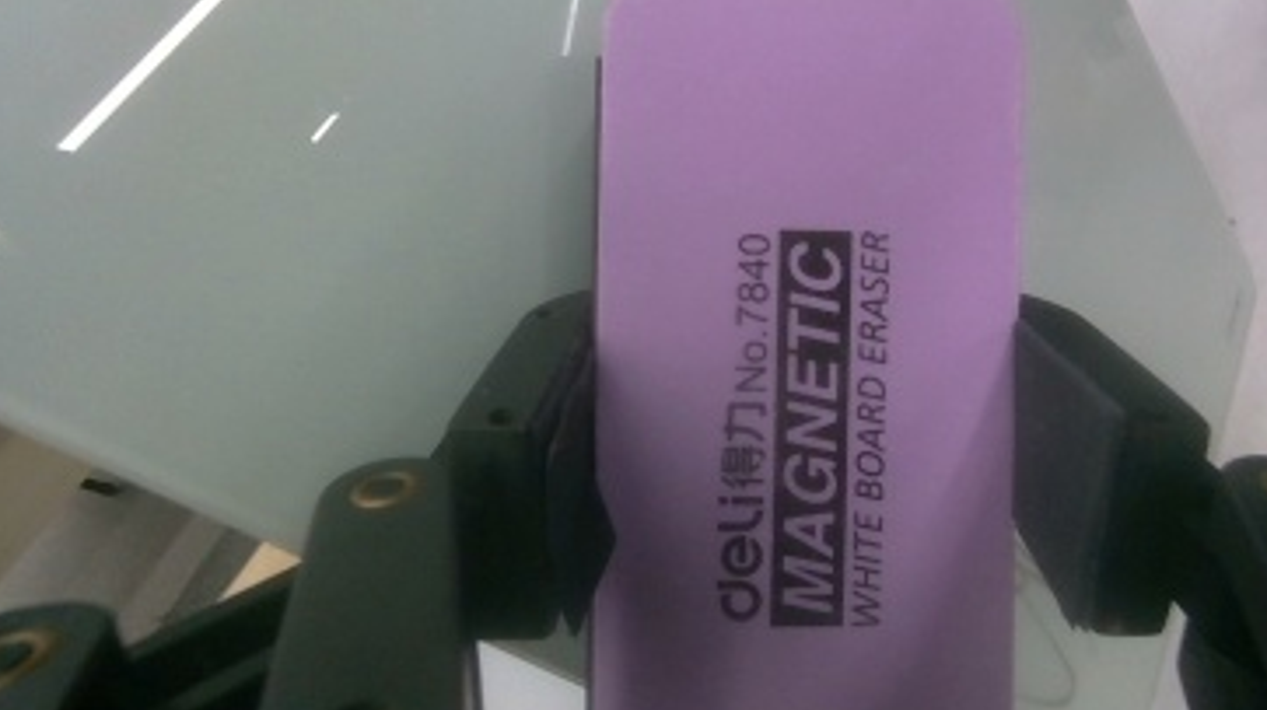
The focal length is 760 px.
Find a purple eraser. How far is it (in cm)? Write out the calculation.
Pixel: (810, 187)
Opposite edges: (595, 339), (1008, 347)
Apparent span = sqrt((1008 - 595)**2 + (347 - 339)**2) = 413 px
Real span ~ 4.3 cm
Depth = focal length * real span / apparent span = 760 * 4.3 / 413 = 7.9 cm
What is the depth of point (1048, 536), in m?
0.077
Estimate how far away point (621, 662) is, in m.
0.076
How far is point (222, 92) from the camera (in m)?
0.085
